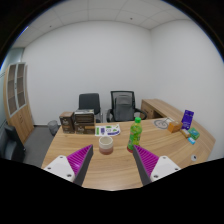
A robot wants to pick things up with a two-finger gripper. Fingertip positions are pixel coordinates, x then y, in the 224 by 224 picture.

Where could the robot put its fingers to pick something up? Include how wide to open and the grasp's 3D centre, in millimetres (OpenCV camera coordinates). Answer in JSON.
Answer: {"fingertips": [[98, 144], [114, 143]], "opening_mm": 90, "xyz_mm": [-35, 180, 455]}

